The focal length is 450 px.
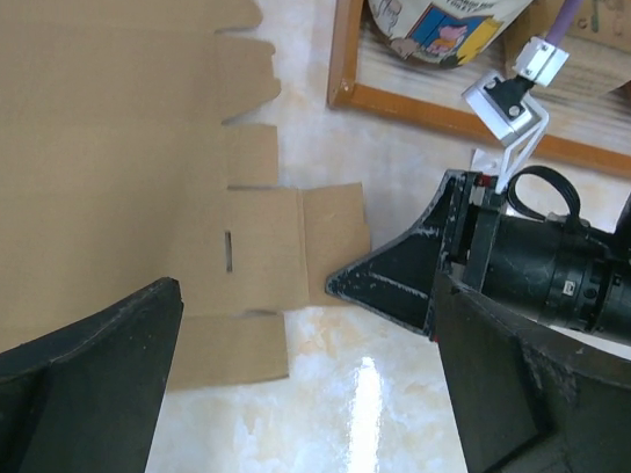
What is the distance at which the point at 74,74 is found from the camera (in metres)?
0.327

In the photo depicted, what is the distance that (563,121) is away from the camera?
448mm

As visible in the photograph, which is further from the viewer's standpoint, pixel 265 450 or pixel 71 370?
pixel 265 450

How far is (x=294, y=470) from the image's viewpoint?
12.36 inches

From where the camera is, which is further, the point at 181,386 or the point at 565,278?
the point at 181,386

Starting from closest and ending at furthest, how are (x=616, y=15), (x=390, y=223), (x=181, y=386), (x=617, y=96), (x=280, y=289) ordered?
(x=181, y=386), (x=280, y=289), (x=390, y=223), (x=616, y=15), (x=617, y=96)

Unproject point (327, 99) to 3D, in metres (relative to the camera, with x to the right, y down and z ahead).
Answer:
(0.010, -0.115, 0.379)

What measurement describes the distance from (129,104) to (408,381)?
29.9 cm

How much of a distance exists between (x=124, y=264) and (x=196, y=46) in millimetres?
184

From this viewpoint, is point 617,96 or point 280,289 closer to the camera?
point 280,289

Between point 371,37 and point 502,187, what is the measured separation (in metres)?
0.216

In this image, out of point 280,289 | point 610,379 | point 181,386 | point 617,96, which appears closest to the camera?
point 610,379

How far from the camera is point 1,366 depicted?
7.5cm

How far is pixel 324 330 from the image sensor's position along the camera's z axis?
1.119ft

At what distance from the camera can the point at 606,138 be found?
45.9cm

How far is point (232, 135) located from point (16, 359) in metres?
0.292

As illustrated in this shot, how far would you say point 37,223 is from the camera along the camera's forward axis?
0.299m

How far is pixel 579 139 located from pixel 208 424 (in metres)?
0.426

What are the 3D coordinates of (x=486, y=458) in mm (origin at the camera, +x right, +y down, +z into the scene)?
(39, 51, 105)

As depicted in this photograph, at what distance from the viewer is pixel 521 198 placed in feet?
1.377

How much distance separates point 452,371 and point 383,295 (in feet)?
0.552

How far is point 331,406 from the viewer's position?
0.331m

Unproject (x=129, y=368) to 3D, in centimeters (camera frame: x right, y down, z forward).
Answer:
(-4.4, 3.1, 10.6)
